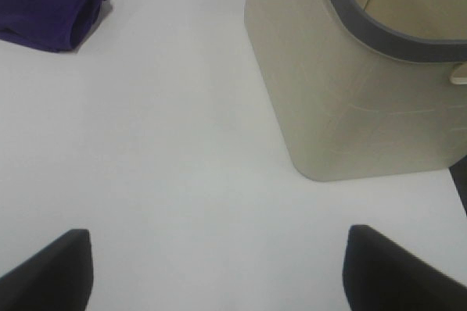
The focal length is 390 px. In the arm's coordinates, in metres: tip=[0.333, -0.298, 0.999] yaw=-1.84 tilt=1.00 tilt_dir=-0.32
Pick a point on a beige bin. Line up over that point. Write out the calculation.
Beige bin: pixel (357, 97)
Where the gripper would land: below the image
Error right in the image ≈ 0.120 m
Error up in the image ≈ 0.168 m
Image right, in the arm's axes = (cos(yaw), sin(yaw)) = (cos(-1.84), sin(-1.84)) = (-0.266, -0.964)
Image up, in the arm's axes = (-sin(yaw), cos(yaw)) = (0.964, -0.266)
Move = error right × image right + error up × image up = 0.120 × (-0.266, -0.964) + 0.168 × (0.964, -0.266) = (0.130, -0.160) m
Goal = tip + move = (0.333, -0.298) + (0.130, -0.160) = (0.463, -0.458) m
Distance to move = √(0.130² + (-0.160)²) = 0.206 m
Lined up already (within 0.02 m)? 0.206 ≥ 0.02, so no
